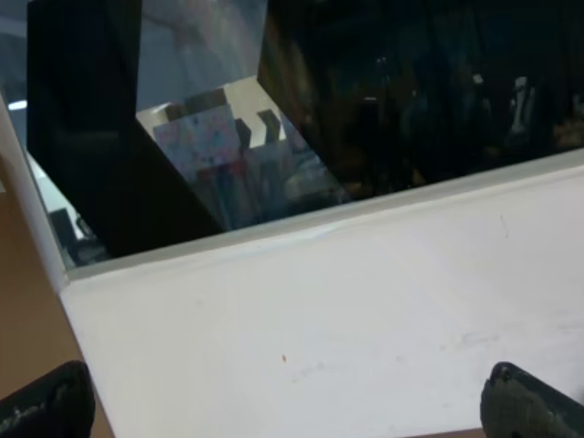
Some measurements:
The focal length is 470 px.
**Depth estimate for the spot at (281,185), please.
a) 74.1 cm
b) 52.2 cm**
a

**Estimate the distance between the camera and the spot at (12,346).
a) 14.7 cm
b) 31.5 cm
c) 143.6 cm
d) 67.2 cm**
d

**Estimate the extra distance from the camera to the spot at (178,399) compared with the spot at (428,2).
a) 31.8 cm
b) 15.8 cm**
b

**What distance separates the spot at (194,90) from the camera?
a) 72.9 cm
b) 123.6 cm**
a

